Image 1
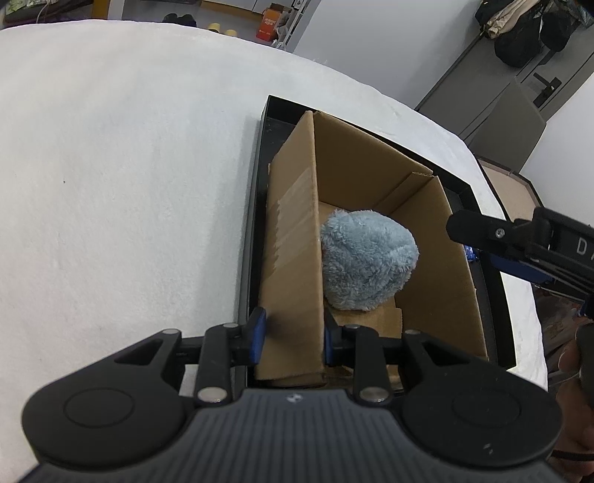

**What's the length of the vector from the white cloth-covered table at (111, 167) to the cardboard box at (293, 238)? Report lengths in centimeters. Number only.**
19.6

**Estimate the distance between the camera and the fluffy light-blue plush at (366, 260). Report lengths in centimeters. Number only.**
18.7

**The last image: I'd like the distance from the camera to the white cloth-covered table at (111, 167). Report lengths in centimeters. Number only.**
21.4

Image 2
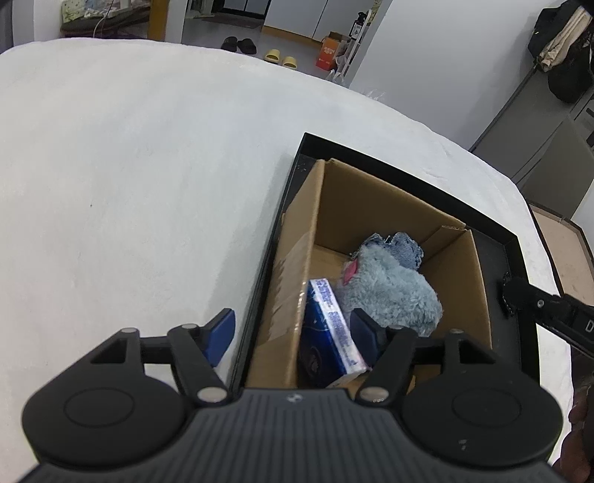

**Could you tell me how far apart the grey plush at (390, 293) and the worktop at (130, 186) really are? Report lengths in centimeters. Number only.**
26.2

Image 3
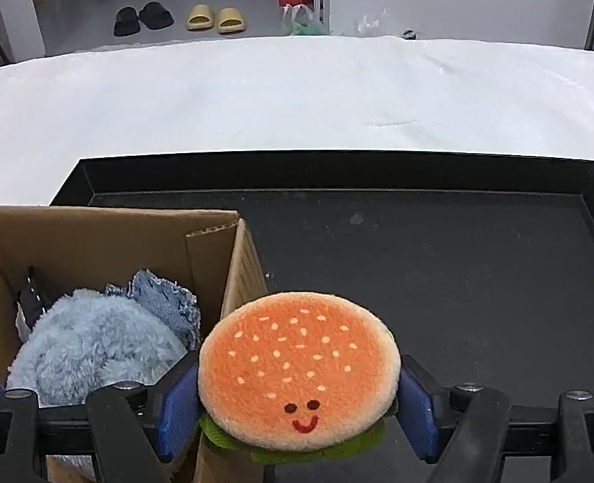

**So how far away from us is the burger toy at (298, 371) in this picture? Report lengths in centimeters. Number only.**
11.3

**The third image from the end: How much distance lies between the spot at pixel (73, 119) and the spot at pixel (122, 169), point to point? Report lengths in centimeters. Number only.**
12.0

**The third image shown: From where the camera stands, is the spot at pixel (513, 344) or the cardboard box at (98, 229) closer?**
cardboard box at (98, 229)

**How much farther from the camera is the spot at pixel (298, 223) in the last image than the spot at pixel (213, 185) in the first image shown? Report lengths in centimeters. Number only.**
9.3

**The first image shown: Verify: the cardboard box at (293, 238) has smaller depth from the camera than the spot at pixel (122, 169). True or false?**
true

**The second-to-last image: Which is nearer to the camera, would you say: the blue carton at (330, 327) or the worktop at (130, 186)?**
blue carton

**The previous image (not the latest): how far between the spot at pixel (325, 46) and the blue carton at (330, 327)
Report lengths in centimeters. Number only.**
211.4

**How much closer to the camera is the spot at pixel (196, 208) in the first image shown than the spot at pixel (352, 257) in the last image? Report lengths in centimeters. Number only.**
9.1

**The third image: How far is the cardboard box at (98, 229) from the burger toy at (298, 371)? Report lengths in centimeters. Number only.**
14.9

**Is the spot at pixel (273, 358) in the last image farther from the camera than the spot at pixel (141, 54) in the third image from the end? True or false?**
false

